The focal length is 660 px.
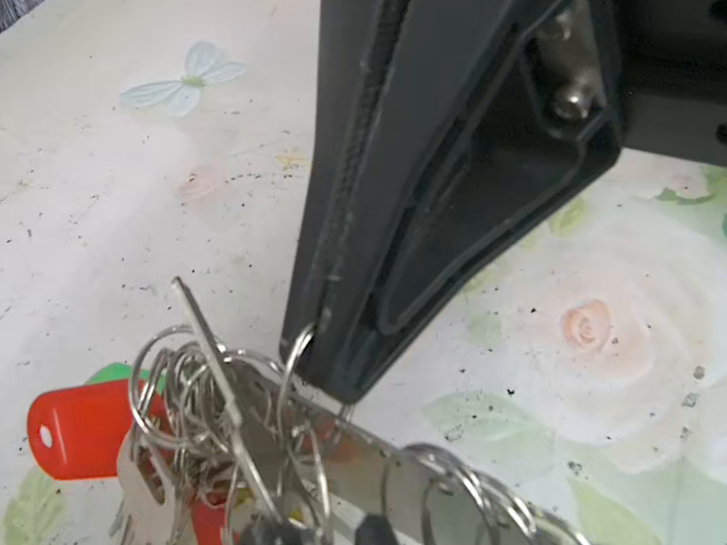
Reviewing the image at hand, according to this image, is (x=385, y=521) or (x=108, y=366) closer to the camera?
(x=385, y=521)

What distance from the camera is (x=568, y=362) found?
0.330 meters

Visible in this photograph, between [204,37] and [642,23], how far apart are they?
554 mm

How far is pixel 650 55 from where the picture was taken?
0.126m

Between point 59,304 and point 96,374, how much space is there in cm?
6.8

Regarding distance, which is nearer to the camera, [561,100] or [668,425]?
[561,100]

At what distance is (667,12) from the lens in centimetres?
11.6

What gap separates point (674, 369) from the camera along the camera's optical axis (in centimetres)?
32.2

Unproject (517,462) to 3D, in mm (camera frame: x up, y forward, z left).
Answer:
(-74, 302, -65)

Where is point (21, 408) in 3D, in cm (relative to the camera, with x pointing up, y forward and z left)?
(-6.7, 35.3, 18.5)

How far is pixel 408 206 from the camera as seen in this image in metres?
0.104

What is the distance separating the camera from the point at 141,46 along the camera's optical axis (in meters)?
0.612

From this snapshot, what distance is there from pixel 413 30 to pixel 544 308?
27.0 centimetres

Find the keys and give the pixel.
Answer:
(80, 430)

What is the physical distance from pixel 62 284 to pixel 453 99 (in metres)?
0.378

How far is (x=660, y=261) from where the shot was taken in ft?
1.189

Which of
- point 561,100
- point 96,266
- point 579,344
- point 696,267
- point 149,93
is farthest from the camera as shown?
point 149,93

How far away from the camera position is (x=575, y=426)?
12.18 inches
